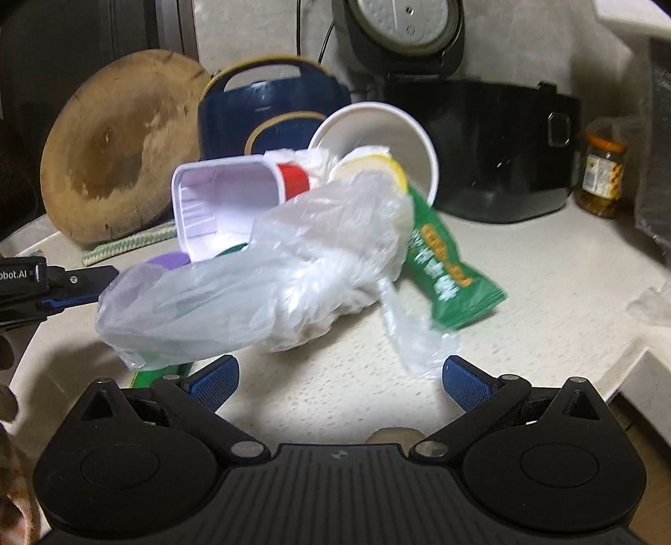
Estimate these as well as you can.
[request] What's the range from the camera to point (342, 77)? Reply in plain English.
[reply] It's 49.7 cm away.
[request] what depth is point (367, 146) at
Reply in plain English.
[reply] 30.4 cm or so.
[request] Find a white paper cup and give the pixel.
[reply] (378, 138)
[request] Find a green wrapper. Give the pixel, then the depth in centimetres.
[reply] (449, 268), 20.3 cm
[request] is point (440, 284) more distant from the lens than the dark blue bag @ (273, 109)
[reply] No
